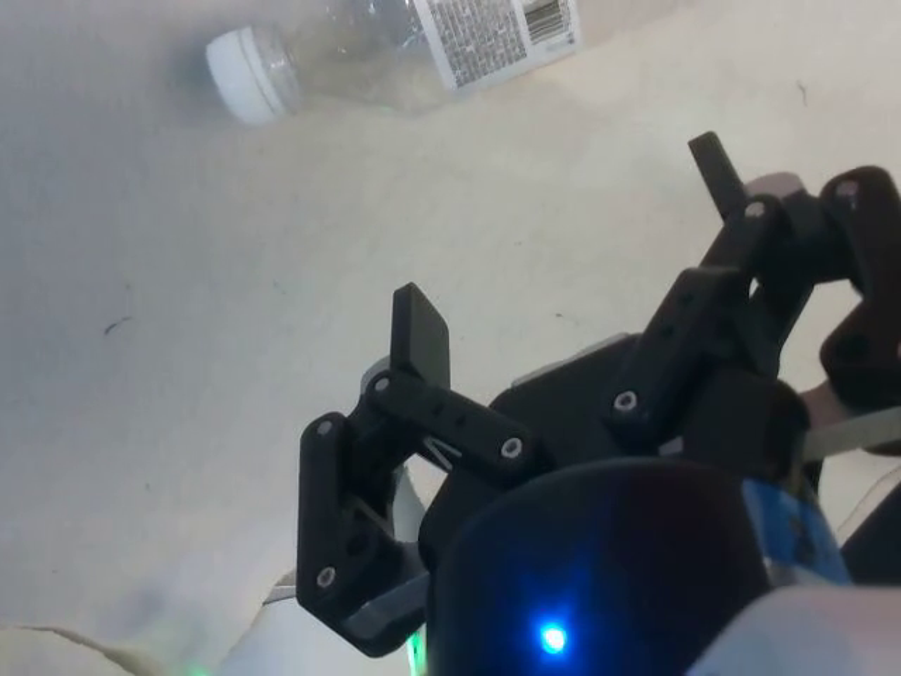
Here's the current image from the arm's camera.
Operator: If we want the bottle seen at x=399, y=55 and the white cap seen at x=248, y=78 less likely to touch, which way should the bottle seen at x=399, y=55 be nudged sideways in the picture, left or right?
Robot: right
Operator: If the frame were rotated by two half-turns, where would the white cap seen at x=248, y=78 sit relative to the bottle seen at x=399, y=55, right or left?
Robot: left
